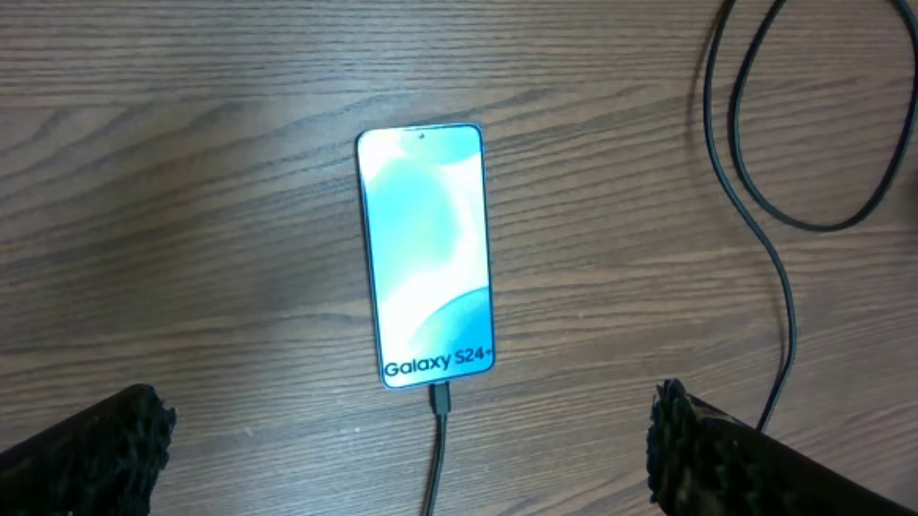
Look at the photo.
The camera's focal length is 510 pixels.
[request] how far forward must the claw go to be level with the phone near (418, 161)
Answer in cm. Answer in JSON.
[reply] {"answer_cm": 21.7}
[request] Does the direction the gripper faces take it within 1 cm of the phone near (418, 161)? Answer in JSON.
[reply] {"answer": false}
